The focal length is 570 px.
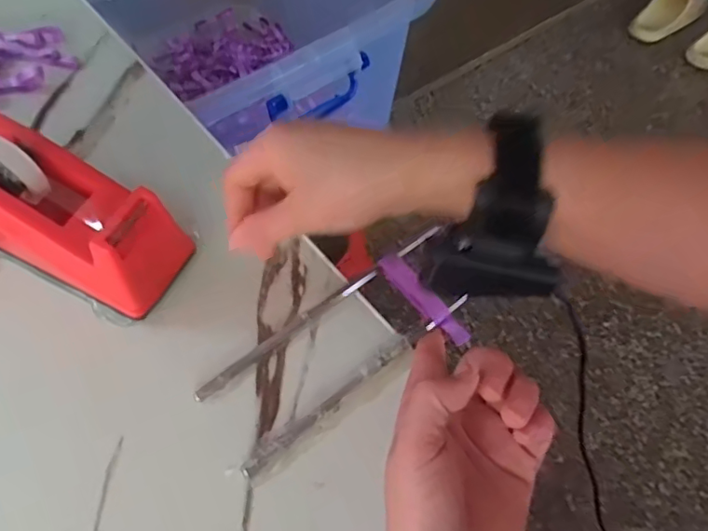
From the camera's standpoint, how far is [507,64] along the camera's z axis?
4.844 feet

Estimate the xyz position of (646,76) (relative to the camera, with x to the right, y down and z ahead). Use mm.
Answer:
(684, -441, 1371)

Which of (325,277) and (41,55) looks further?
(41,55)

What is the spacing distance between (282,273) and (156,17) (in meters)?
0.73

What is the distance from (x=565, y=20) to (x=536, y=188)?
4.953 ft

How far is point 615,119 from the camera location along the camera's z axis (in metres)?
1.35

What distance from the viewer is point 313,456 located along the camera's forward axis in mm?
304

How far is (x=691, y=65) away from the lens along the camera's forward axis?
1363mm

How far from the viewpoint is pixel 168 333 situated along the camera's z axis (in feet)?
1.12

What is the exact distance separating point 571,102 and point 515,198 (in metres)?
1.22

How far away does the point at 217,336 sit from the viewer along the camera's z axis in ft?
1.12

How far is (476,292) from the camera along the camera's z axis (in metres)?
0.32

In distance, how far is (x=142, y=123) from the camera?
0.42 metres

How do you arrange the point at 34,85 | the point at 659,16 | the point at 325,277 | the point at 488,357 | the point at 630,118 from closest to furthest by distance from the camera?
the point at 488,357 < the point at 325,277 < the point at 34,85 < the point at 630,118 < the point at 659,16

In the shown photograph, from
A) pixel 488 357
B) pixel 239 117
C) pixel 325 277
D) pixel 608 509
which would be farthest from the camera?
pixel 608 509

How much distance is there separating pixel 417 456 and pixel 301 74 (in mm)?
362

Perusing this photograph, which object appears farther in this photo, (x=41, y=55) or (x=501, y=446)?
(x=41, y=55)

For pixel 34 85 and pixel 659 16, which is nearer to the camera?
pixel 34 85

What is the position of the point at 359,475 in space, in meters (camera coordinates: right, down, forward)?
(0.002, 0.111, 0.303)

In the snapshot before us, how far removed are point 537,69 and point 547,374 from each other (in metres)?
0.87

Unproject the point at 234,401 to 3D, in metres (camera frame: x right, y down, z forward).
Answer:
(-0.068, 0.076, 0.319)

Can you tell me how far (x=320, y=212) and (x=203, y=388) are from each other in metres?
0.12

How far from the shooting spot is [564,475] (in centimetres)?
97.7
